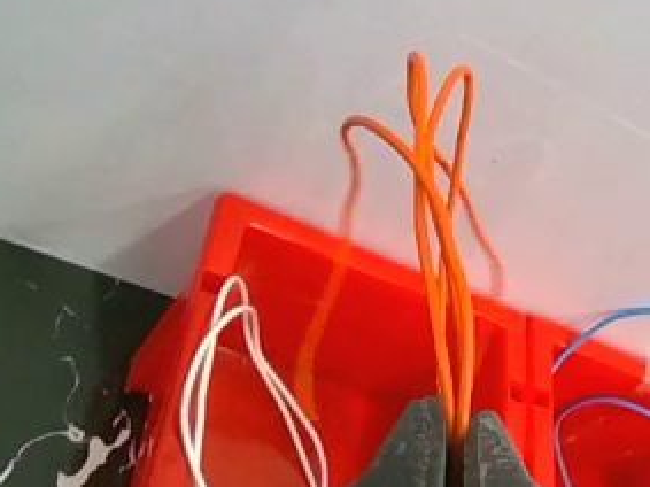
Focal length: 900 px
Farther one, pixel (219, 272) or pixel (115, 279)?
pixel (115, 279)

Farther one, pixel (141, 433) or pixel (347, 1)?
pixel (141, 433)

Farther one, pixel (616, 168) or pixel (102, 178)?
pixel (102, 178)

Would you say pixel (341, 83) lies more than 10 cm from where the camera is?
yes

